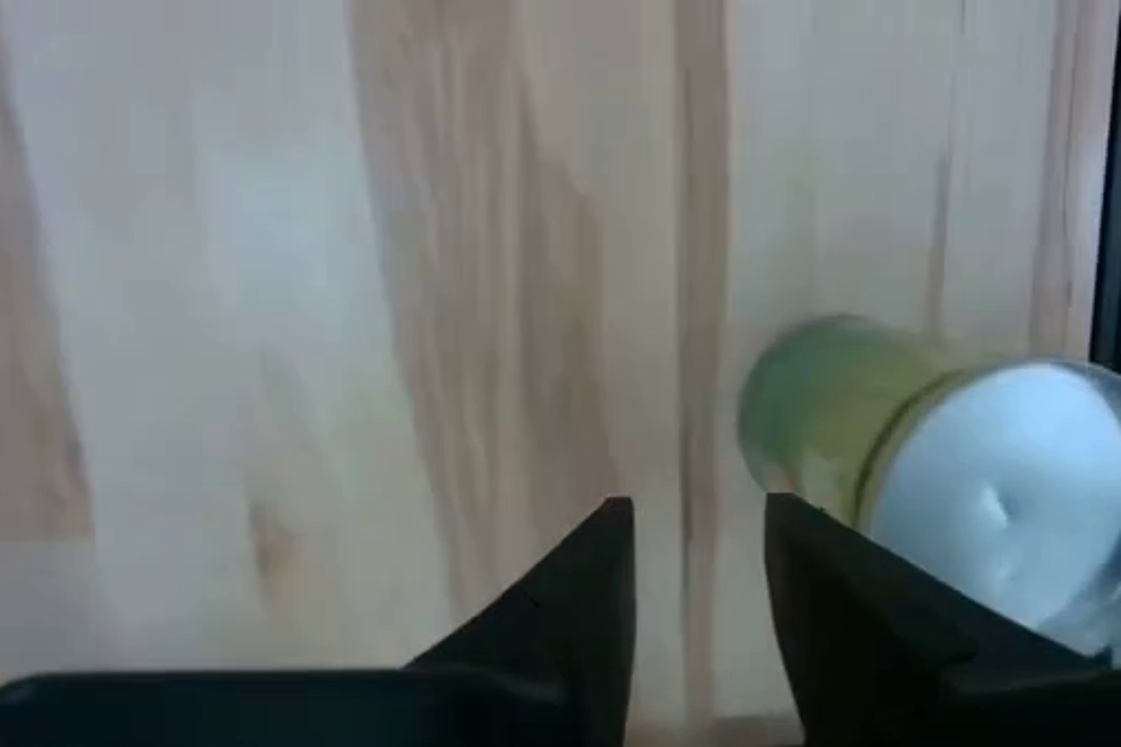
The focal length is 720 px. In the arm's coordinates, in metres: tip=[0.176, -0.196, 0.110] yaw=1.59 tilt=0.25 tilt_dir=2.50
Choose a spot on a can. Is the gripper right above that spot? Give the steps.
Can: pixel (996, 463)
Spot straight below the gripper: (611, 410)
Gap right in the picture ≈ 0.057 m
Gap up in the picture ≈ 0.005 m, ignoring height (the point only appears below the landing spot because of the viewpoint)
Picture right, in the arm's axes = (cos(yaw), sin(yaw)) = (cos(1.59), sin(1.59)) = (-0.019, 1.000)
Picture up, in the arm's axes = (-sin(yaw), cos(yaw)) = (-1.000, -0.019)
Move = gap right × picture right + gap up × picture up = 0.057 × (-0.019, 1.000) + 0.005 × (-1.000, -0.019) = (-0.006, 0.057) m
Goal = tip + move = (0.176, -0.196) + (-0.006, 0.057) = (0.170, -0.139) m
Distance to move = √((-0.006)² + 0.057²) = 0.057 m
Lined up (within 0.02 m)? 0.057 ≥ 0.02, so no
